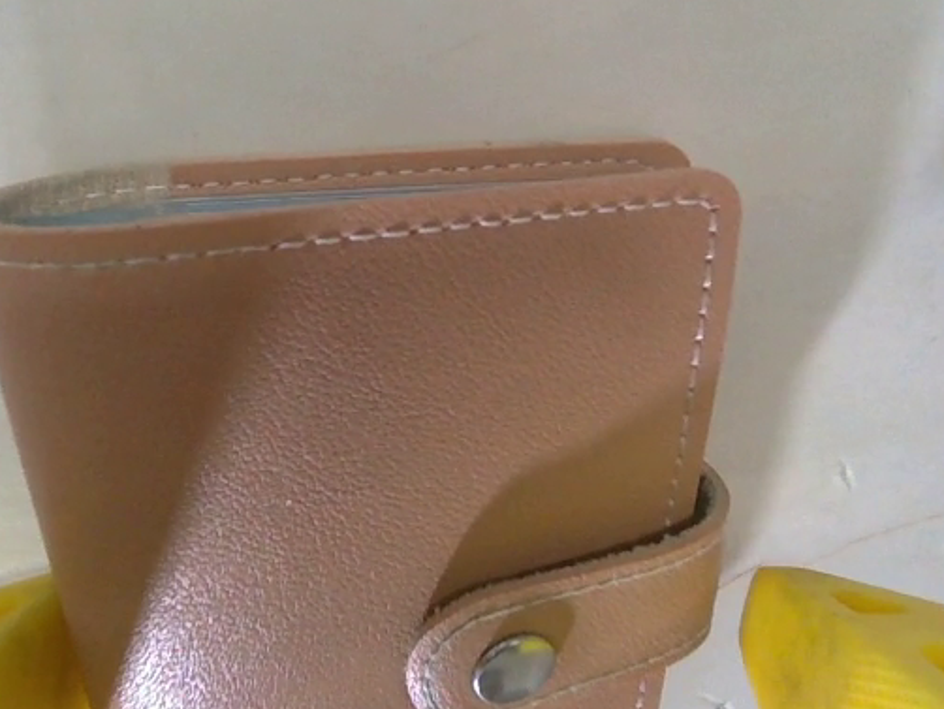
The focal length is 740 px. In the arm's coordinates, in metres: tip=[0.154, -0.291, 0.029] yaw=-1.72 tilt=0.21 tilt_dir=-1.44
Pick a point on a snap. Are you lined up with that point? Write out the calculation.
Snap: at (514, 666)
Where the gripper would land: (425, 606)
Offset right in the picture ≈ 0.008 m
Offset up in the picture ≈ 0.000 m
Picture right, in the arm's axes = (cos(yaw), sin(yaw)) = (cos(-1.72), sin(-1.72)) = (-0.149, -0.989)
Picture up, in the arm's axes = (-sin(yaw), cos(yaw)) = (0.989, -0.149)
Move = offset right * picture right + offset up * picture up = 0.008 * (-0.149, -0.989) + 0.000 * (0.989, -0.149) = (-0.001, -0.008) m
Target = tip + move = (0.154, -0.291) + (-0.001, -0.008) = (0.153, -0.299) m
Distance to move = sqrt((-0.001)^2 + (-0.008)^2) = 0.008 m
Lined up (within 0.02 m)? 0.008 < 0.02, so yes
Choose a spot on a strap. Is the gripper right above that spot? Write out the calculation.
Strap: at (638, 589)
Where the gripper would land: (425, 606)
Offset right in the picture ≈ 0.024 m
Offset up in the picture ≈ 0.006 m
Picture right, in the arm's axes = (cos(yaw), sin(yaw)) = (cos(-1.72), sin(-1.72)) = (-0.149, -0.989)
Picture up, in the arm's axes = (-sin(yaw), cos(yaw)) = (0.989, -0.149)
Move = offset right * picture right + offset up * picture up = 0.024 * (-0.149, -0.989) + 0.006 * (0.989, -0.149) = (0.002, -0.025) m
Target = tip + move = (0.154, -0.291) + (0.002, -0.025) = (0.156, -0.316) m
Distance to move = sqrt(0.002^2 + (-0.025)^2) = 0.025 m
Lined up (within 0.02 m)? 0.025 >= 0.02, so no
